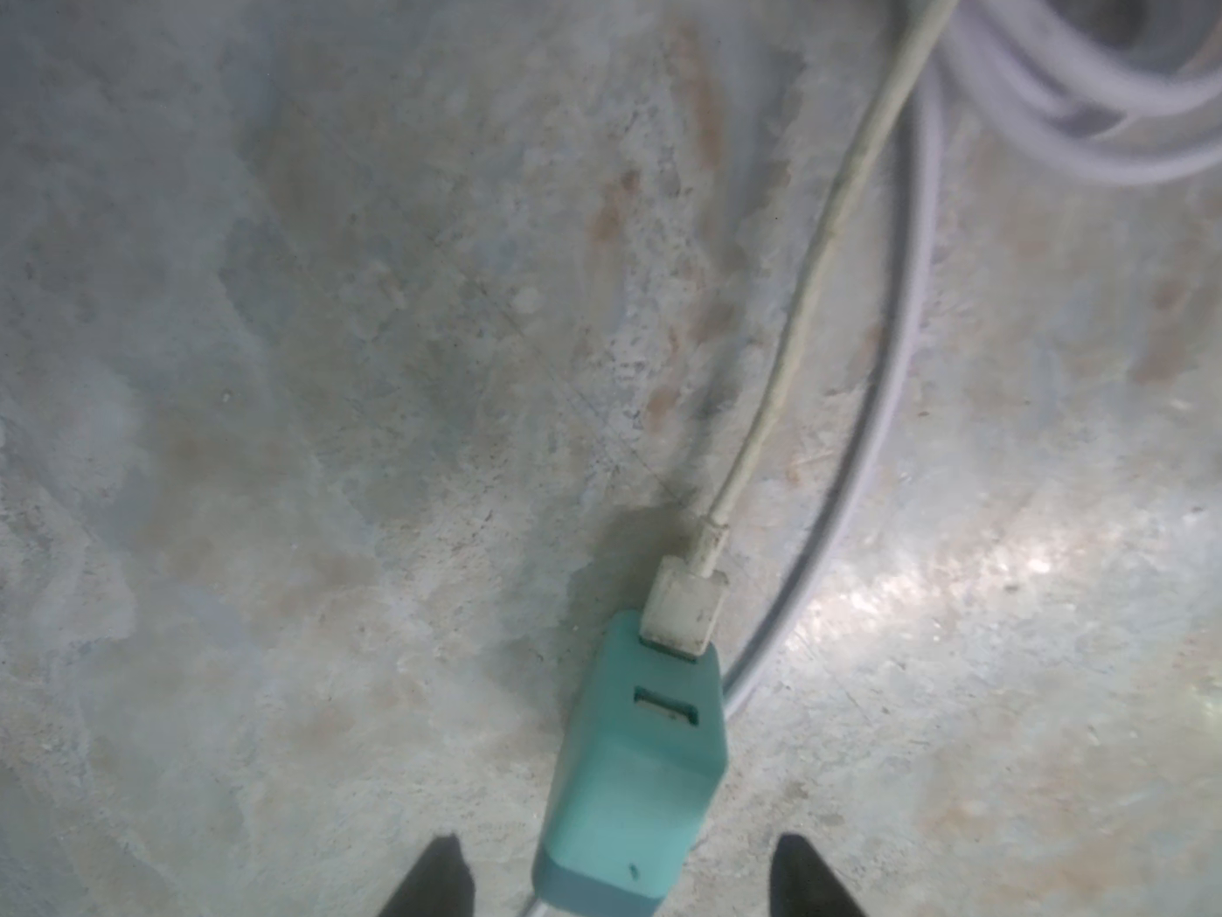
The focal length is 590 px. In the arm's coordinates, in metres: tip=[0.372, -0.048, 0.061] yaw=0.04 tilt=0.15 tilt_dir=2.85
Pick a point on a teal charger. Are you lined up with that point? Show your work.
Teal charger: pixel (635, 772)
Where the gripper would land: (626, 782)
Error right in the image: about 0.001 m
Error up in the image: about 0.002 m
Image right, in the arm's axes = (cos(yaw), sin(yaw)) = (cos(0.04), sin(0.04)) = (0.999, 0.040)
Image up, in the arm's axes = (-sin(yaw), cos(yaw)) = (-0.040, 0.999)
Move = error right * image right + error up * image up = 0.001 * (0.999, 0.040) + 0.002 * (-0.040, 0.999) = (0.001, 0.002) m
New position = tip + move = (0.372, -0.048) + (0.001, 0.002) = (0.373, -0.046) m
Distance to move = sqrt(0.001^2 + 0.002^2) = 0.002 m
Lined up (within 0.02 m)? 0.002 < 0.02, so yes
